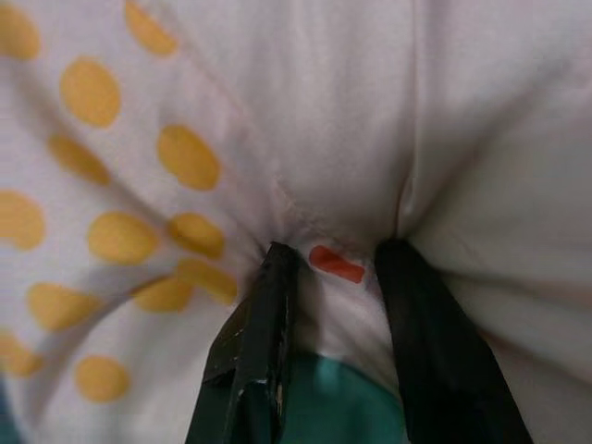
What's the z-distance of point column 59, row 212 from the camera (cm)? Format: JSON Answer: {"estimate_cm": 8.0}
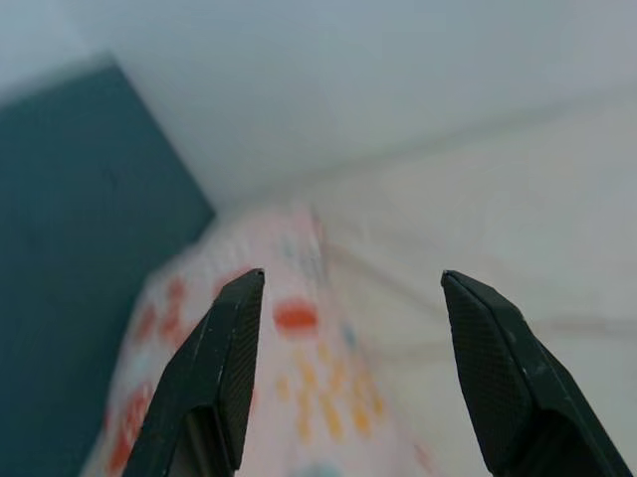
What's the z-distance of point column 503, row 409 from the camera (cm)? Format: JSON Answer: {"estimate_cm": 7.8}
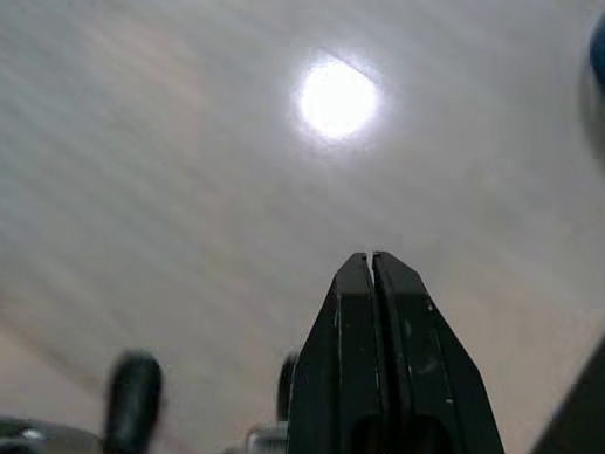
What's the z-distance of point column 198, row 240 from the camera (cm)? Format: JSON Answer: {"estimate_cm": 68.4}
